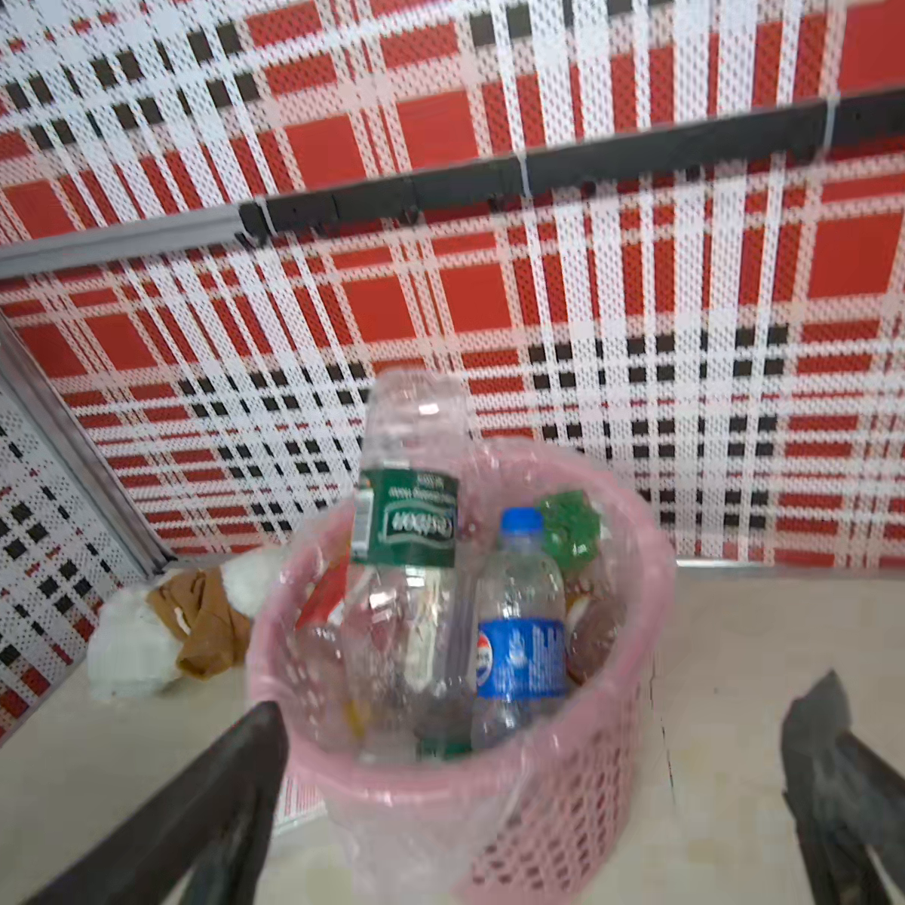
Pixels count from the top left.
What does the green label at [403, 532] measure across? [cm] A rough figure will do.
Somewhere near 6 centimetres.

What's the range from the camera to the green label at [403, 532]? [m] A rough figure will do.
Approximately 0.30 metres.

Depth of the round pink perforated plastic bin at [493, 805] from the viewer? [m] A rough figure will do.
The round pink perforated plastic bin at [493, 805] sits about 0.22 metres away.

